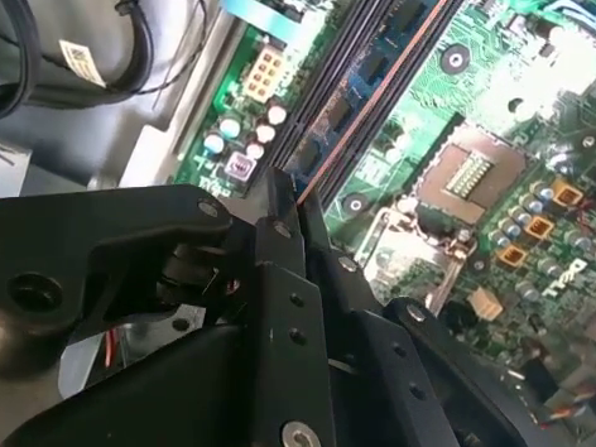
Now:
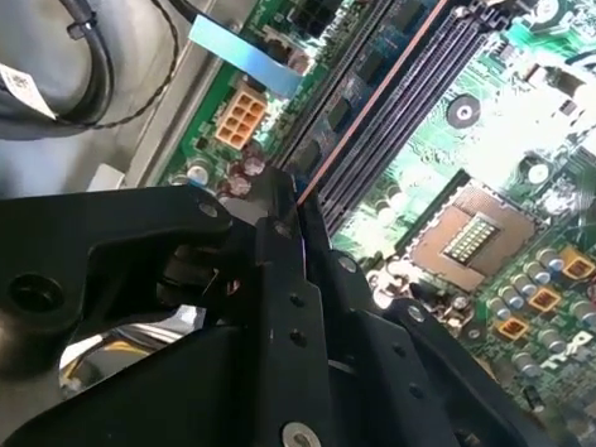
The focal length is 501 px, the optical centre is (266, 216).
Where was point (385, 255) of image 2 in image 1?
[394, 194]
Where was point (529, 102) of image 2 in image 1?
[512, 48]
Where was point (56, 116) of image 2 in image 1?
[106, 85]
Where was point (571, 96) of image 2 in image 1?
[547, 39]
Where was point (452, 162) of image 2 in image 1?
[448, 105]
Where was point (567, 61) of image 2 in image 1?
[539, 7]
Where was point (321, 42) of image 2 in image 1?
[328, 5]
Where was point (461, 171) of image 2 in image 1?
[457, 113]
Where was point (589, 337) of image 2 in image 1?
[584, 264]
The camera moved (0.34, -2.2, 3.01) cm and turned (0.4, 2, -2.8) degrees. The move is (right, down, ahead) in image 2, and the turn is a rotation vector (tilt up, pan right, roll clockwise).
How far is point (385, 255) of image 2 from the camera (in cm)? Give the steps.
Match in image 1: (394, 194)
Lens distortion: small
Corrected for the turn = (394, 194) rotated by (-0.4, -2, 2.8) degrees = (376, 203)
Disparity in y = 203 - 255 = -52 px
Pixels from centre = 203 - 216 = -13 px
Depth = (focal length * move down - pixels from centre * move ahead) / disparity = (501 * (-2.2) - (-13) * 3.01) / (-52) = (-1102.2 - (-39.13)) / (-52) = -1063.07 / (-52) = 20.4 cm
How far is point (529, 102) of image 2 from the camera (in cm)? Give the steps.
Match in image 1: (512, 48)
Lens distortion: small
Corrected for the turn = (512, 48) rotated by (-0.4, -2, 2.8) degrees = (498, 66)
Disparity in y = 66 - 102 = -36 px
Pixels from centre = 66 - 216 = -150 px
Depth = (focal length * move down - pixels from centre * move ahead) / disparity = (501 * (-2.2) - (-150) * 3.01) / (-36) = (-1102.2 - (-451.5)) / (-36) = -650.7 / (-36) = 18.1 cm
